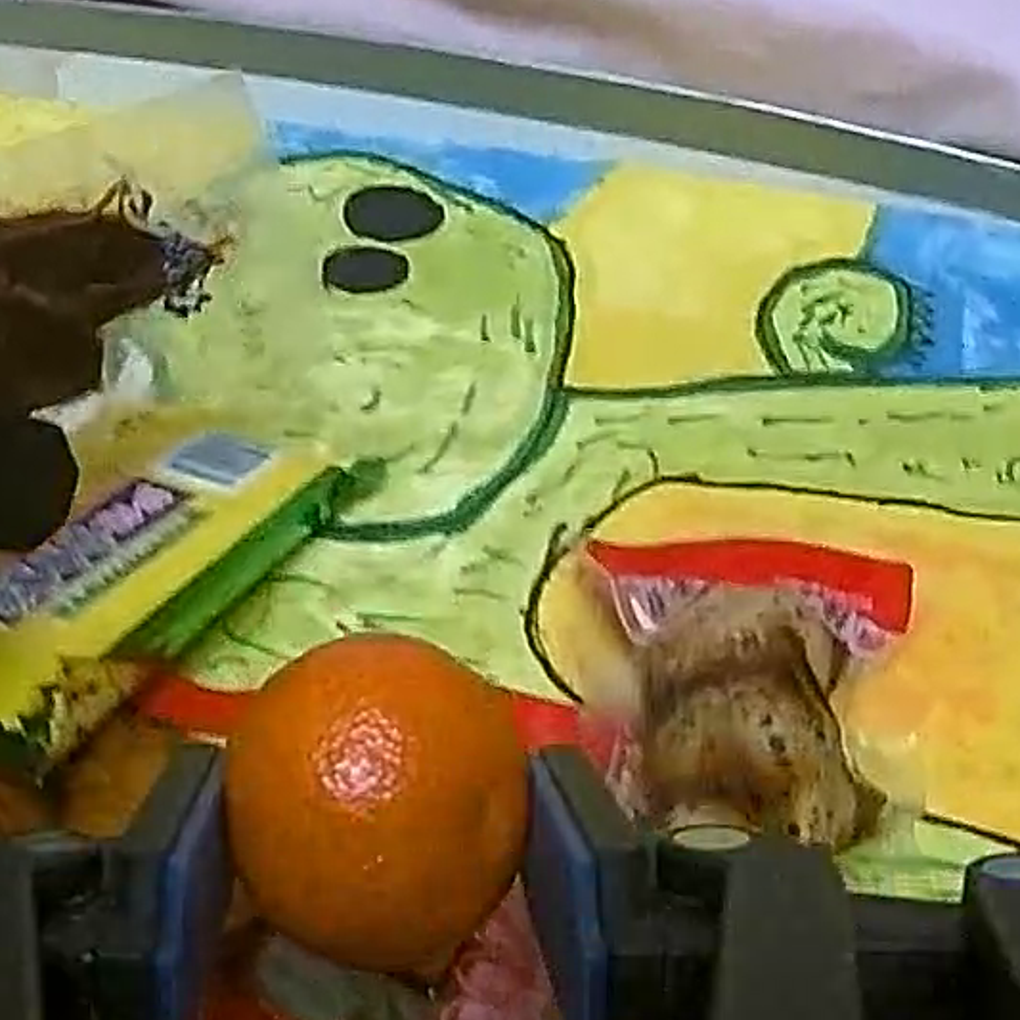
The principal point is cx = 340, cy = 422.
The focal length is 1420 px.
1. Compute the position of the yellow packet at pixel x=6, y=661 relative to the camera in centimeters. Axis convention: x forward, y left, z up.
(19.0, 5.1, -3.0)
